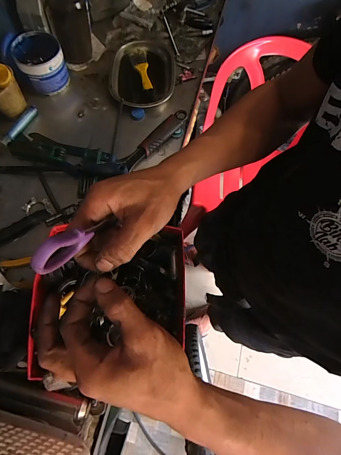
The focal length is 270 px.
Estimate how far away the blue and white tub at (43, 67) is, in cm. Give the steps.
Edge pixels: (27, 32), (54, 94)
Physical size ~ 15.7 cm
Size in the image = sqrt((54 - 27)**2 + (94 - 32)**2) = 68 px
Distance = focal length * physical size / size in the image = 270 * 15.7 / 68 = 62.3 cm
